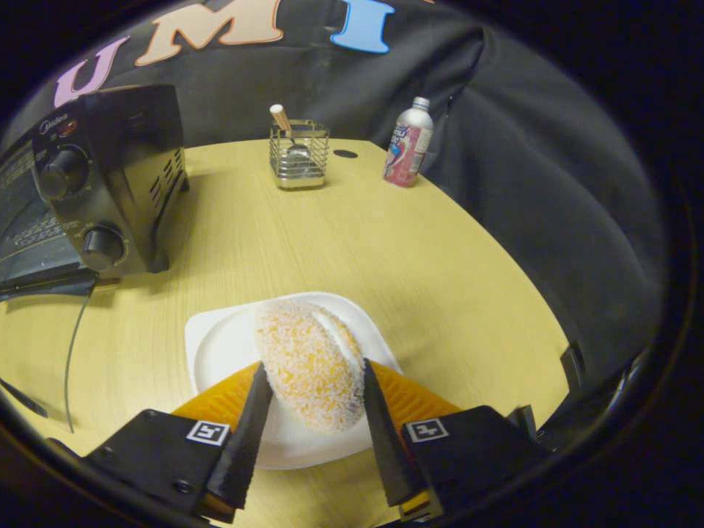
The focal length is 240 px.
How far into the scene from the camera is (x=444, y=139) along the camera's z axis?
2.213 feet

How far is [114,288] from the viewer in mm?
155

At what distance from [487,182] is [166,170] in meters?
0.766

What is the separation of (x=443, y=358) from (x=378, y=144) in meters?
0.678

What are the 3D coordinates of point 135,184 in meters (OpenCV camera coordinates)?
(-0.156, -0.072, 0.114)

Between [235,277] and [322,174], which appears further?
[322,174]

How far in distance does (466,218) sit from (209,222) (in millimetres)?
384

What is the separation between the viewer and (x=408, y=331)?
0.200m

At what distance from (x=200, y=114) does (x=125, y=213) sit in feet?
1.624

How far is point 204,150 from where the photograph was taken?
1.365 feet

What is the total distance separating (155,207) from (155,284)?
0.286 feet

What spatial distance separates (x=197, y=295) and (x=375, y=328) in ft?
0.512

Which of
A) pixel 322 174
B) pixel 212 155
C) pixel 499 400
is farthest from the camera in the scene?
pixel 212 155

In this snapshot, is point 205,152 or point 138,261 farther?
point 205,152

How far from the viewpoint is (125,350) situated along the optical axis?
0.392 feet

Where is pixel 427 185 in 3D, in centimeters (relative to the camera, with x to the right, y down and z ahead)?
(15.0, -17.3, 42.6)

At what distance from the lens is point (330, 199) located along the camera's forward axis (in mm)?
320

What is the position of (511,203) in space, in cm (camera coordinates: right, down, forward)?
(47.2, -20.3, 56.7)

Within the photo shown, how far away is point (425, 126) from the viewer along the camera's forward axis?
0.314 meters

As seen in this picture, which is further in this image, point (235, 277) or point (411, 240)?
point (411, 240)

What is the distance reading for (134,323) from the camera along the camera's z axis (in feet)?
0.460

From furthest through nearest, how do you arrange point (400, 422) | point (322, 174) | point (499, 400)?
1. point (322, 174)
2. point (499, 400)
3. point (400, 422)

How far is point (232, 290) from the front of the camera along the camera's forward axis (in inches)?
7.51
